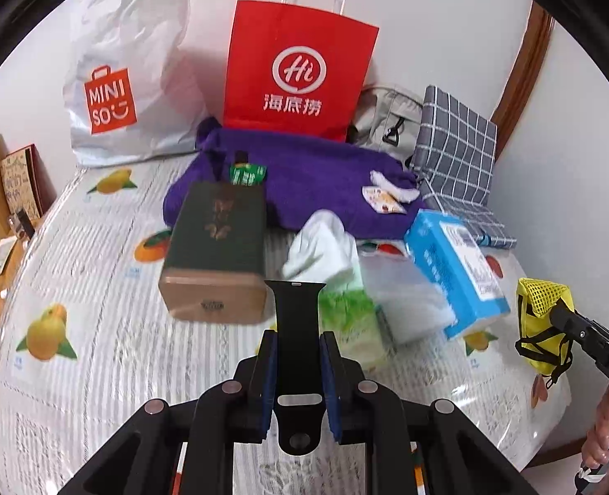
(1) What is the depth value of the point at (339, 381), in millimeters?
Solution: 78 millimeters
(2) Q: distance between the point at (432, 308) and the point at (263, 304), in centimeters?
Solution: 16.8 centimeters
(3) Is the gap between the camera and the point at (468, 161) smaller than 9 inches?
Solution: no
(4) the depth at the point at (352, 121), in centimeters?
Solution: 45.1 centimeters
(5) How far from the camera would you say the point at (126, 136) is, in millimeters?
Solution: 280 millimeters
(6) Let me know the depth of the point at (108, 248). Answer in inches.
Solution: 8.8 inches
